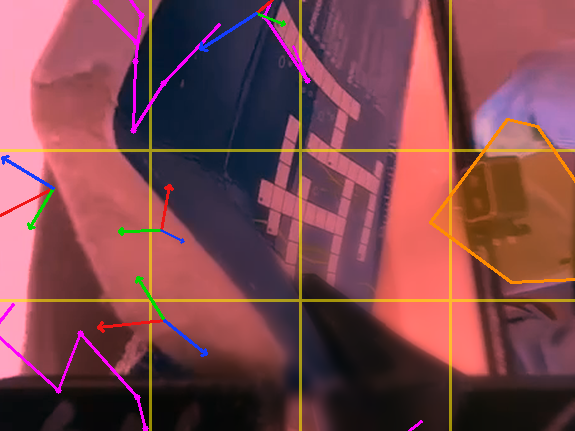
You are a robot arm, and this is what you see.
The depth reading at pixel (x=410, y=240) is 0.353m.
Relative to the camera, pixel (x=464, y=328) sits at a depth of 0.341m.
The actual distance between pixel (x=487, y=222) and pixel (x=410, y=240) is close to 0.062m.
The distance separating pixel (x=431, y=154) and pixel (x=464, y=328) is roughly 0.148m.
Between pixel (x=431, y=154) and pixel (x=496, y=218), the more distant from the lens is pixel (x=431, y=154).
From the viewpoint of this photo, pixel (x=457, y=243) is 0.351m away.
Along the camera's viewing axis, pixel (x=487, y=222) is 0.313m out.
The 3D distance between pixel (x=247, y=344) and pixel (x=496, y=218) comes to 0.285m.
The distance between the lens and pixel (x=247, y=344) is 0.063m.
